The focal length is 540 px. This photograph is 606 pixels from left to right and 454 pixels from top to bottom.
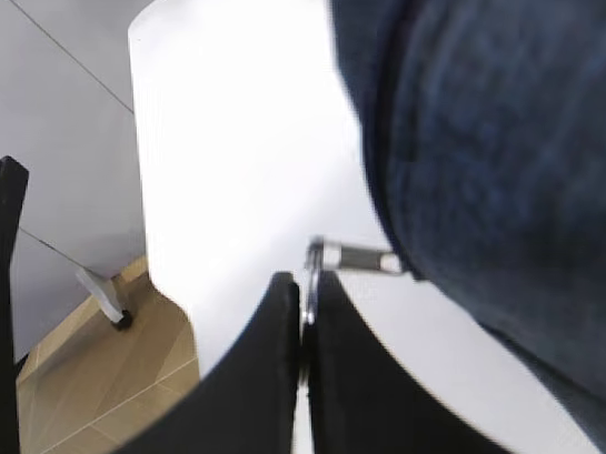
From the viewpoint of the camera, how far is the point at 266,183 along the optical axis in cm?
33.3

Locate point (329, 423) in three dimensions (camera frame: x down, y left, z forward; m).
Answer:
(0.024, -0.003, 0.069)

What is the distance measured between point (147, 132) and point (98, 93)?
788mm

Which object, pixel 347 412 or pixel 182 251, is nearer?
pixel 347 412

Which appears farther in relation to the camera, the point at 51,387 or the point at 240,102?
the point at 51,387

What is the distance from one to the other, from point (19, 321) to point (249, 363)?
64.61 inches

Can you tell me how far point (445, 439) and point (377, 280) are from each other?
7.47 inches

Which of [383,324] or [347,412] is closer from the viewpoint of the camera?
[347,412]

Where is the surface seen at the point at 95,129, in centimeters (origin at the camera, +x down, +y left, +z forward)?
(-21.7, 45.9, 120.4)

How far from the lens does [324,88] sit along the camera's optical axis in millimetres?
356

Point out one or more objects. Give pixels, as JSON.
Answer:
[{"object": "lunch bag", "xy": [506, 138]}]

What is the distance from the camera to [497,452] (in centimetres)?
6.1

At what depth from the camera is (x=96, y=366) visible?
4.767ft

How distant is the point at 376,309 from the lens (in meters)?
0.245

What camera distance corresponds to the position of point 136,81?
525 millimetres

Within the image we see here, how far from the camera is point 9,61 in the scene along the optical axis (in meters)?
1.050

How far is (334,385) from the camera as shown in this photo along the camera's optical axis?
0.077 metres

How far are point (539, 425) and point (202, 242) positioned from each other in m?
0.211
